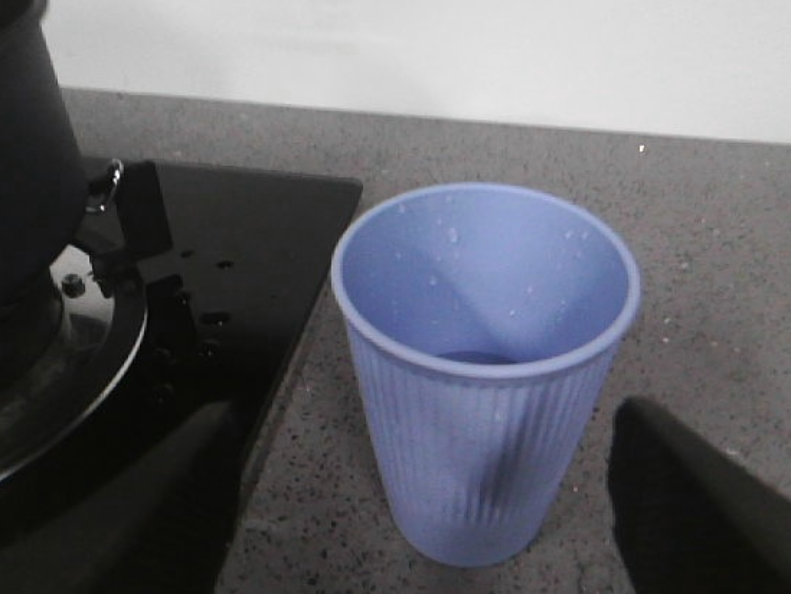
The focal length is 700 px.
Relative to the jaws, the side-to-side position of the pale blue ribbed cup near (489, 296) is 2.0 centimetres right.
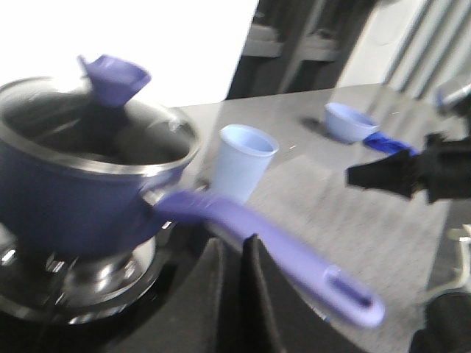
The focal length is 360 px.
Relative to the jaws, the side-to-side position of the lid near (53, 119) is 14.3 centimetres left.
